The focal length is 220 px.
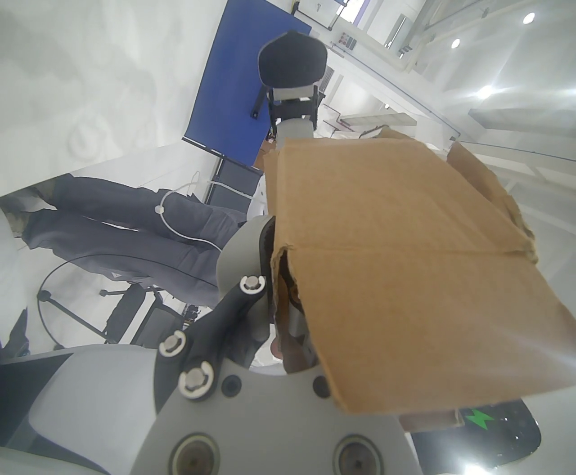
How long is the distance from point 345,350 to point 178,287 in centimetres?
87.5

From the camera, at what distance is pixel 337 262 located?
2.96 inches

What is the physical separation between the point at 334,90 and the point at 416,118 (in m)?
2.507

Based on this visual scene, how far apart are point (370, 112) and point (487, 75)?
2992 mm

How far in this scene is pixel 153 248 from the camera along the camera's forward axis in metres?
0.793

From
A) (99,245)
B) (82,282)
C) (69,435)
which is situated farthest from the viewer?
(82,282)

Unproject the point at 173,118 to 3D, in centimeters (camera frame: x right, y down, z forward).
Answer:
(-22.7, -25.6, 45.1)

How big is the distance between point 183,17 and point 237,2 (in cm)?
27.6

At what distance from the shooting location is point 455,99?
4.848 metres

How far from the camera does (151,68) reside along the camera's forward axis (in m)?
0.302

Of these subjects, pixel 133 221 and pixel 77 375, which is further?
pixel 133 221

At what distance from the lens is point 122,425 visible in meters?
0.272

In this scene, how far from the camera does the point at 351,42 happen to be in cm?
456.6

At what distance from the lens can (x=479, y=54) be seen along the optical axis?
3.885 m

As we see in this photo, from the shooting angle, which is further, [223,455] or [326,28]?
[326,28]

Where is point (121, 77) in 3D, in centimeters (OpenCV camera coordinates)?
(-19.9, -20.2, 25.3)

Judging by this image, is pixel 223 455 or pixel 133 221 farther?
pixel 133 221

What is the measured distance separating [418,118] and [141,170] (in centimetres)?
647.2

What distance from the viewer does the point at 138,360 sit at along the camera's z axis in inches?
14.20

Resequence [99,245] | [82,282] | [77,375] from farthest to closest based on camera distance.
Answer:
1. [82,282]
2. [99,245]
3. [77,375]

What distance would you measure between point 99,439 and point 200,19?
0.684m

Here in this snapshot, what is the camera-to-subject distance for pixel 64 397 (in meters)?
0.277

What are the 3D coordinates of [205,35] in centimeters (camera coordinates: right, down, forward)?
(-15.3, -41.7, 41.9)
